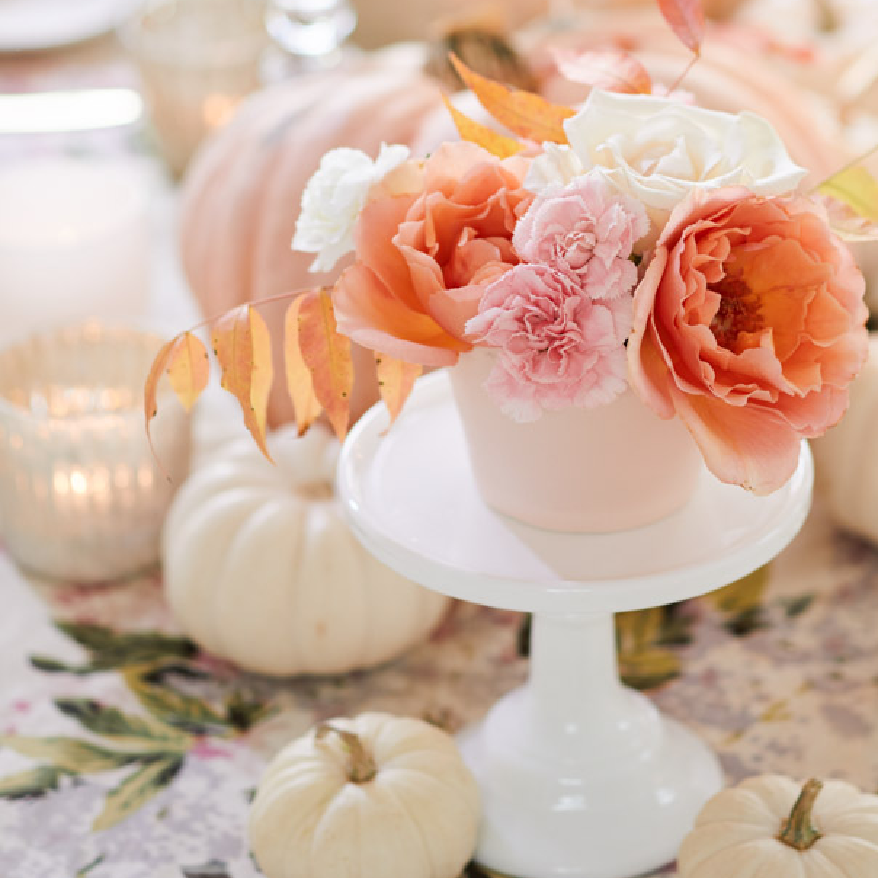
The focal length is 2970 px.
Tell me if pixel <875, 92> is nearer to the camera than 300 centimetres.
yes
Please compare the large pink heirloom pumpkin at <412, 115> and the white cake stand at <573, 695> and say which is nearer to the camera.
white cake stand
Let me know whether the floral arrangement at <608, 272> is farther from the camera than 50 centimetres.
yes
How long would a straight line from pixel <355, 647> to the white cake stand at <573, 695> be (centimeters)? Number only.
10.3
